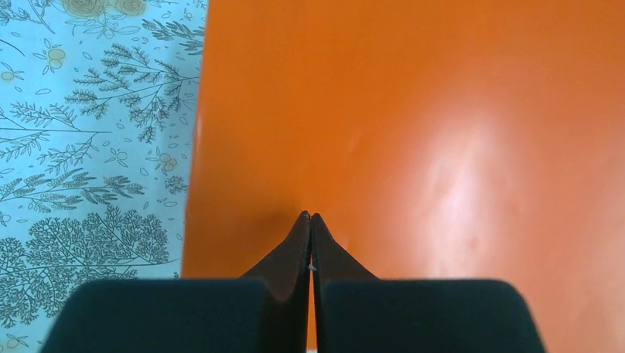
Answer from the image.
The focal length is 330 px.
Estimate the camera's range to the lid @ (452, 144). Use millimetres. Tell me briefly.
Maybe 189 mm.

Estimate the camera's range to the flowered cloth @ (80, 144). Use millimetres. Tell me briefly.
Maybe 299 mm.

Estimate the camera's range to pixel (557, 108). Use millimetres. Tell me briefly.
Maybe 200 mm.

Estimate the camera's range to pixel (90, 87). Use millimetres. Tell me briefly.
Maybe 312 mm.

Estimate the camera's range to pixel (448, 156). Use millimetres. Tell me briefly.
Maybe 188 mm.

Estimate the camera's range to pixel (11, 208). Use millimetres. Tell me briefly.
Maybe 273 mm.

Report the depth value at pixel (446, 215). Use millimetres. Tell me briefly.
Looks like 186 mm.

